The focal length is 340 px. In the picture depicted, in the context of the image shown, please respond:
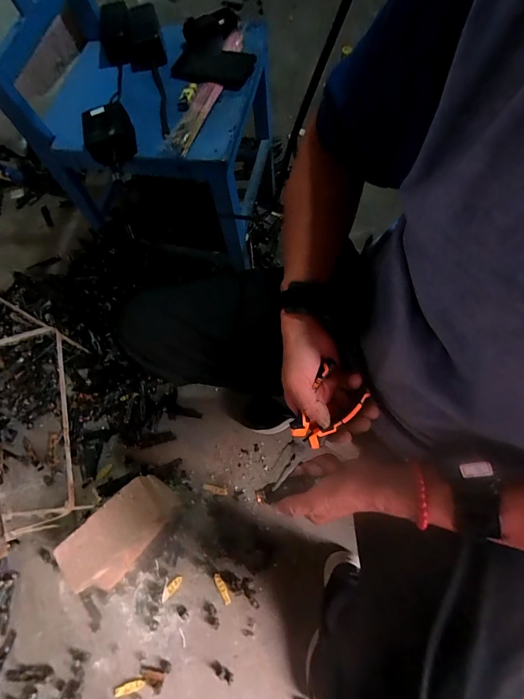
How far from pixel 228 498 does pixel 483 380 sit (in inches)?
24.34

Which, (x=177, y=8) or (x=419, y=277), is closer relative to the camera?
(x=419, y=277)

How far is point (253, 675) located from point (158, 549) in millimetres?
293

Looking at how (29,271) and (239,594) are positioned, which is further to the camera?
(29,271)

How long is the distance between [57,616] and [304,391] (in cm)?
77.3

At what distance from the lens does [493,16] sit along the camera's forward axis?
169mm

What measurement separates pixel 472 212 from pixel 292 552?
0.708 meters

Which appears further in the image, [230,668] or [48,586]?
[48,586]

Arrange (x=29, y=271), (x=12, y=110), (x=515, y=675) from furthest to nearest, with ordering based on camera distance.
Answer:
(x=29, y=271), (x=12, y=110), (x=515, y=675)

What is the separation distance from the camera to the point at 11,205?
1.002 m

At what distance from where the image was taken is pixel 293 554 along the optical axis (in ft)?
2.315

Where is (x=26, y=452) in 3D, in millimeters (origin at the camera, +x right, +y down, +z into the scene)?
(-573, 249, 820)

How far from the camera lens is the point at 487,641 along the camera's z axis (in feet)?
0.922

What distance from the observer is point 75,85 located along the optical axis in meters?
0.638

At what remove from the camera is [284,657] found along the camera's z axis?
0.640 m

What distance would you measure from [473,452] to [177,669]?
72.5 cm

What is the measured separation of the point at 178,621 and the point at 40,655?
28.5cm

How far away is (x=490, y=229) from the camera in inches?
8.91

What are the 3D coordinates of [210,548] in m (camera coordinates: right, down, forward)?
(-0.110, 0.425, 0.723)

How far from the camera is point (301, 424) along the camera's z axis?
0.371m

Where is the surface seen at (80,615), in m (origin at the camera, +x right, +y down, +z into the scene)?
(-0.377, 0.552, 0.699)

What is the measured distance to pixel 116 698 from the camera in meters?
0.645

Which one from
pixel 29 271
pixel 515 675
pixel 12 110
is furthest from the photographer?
pixel 29 271
